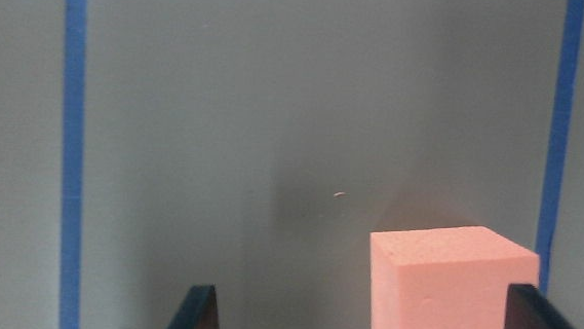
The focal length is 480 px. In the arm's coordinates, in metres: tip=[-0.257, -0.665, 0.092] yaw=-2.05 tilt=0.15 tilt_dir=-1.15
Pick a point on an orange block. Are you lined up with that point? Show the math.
Orange block: pixel (441, 281)
Going straight down, the gripper lands at: (335, 243)
Error right in the image ~ 0.036 m
Error up in the image ~ -0.003 m
Image right, in the arm's axes = (cos(yaw), sin(yaw)) = (cos(-2.05), sin(-2.05)) = (-0.461, -0.887)
Image up, in the arm's axes = (-sin(yaw), cos(yaw)) = (0.887, -0.461)
Move = error right * image right + error up * image up = 0.036 * (-0.461, -0.887) + (-0.003) * (0.887, -0.461) = (-0.019, -0.031) m
Target = tip + move = (-0.257, -0.665) + (-0.019, -0.031) = (-0.276, -0.696) m
Length of the move = sqrt((-0.019)**2 + (-0.031)**2) = 0.036 m
Lined up (within 0.02 m)? 0.036 >= 0.02, so no
